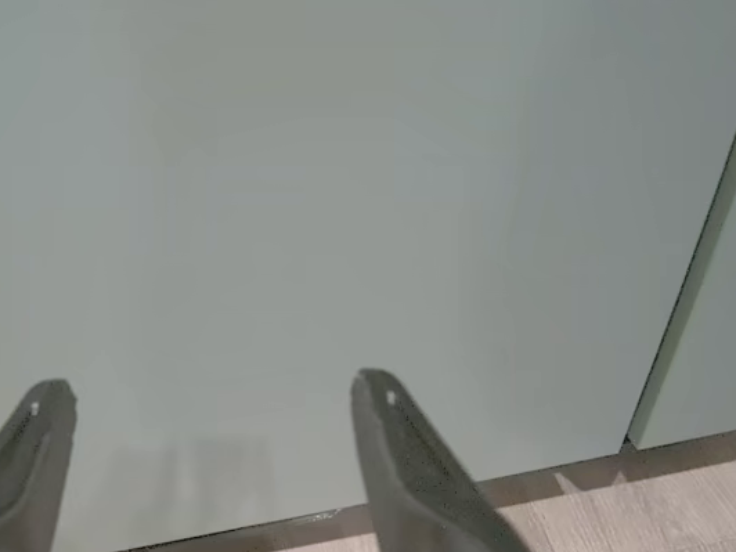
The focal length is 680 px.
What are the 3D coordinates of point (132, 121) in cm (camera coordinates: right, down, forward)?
(-9.0, -6.0, 24.9)

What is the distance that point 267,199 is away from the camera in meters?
0.292

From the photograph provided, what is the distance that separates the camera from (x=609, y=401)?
1.546ft

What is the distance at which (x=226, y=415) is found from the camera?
376 millimetres

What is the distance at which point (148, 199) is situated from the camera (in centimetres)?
27.3

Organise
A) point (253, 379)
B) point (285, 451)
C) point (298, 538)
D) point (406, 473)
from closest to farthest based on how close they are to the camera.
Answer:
1. point (406, 473)
2. point (253, 379)
3. point (285, 451)
4. point (298, 538)

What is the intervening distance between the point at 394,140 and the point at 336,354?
0.420 ft

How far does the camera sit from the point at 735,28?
1.016ft

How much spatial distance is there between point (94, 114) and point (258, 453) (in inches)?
9.46

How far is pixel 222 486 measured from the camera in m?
0.418

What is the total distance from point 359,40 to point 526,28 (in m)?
0.066

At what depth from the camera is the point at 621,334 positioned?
0.426m

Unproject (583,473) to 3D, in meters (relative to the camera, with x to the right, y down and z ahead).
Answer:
(0.175, 0.167, 0.605)

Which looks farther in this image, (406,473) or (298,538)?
(298,538)

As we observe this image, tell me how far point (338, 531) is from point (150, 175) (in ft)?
1.270

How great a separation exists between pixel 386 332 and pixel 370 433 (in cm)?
27.1

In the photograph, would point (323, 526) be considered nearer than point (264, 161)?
No

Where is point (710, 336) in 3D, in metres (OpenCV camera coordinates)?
(0.199, 0.037, 0.449)

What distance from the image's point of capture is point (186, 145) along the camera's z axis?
0.263 meters

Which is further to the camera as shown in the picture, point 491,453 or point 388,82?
point 491,453

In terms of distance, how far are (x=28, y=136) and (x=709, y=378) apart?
43.5 cm

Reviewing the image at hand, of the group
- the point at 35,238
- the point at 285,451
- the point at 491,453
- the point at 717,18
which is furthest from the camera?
the point at 491,453

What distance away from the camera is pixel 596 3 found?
28.2cm
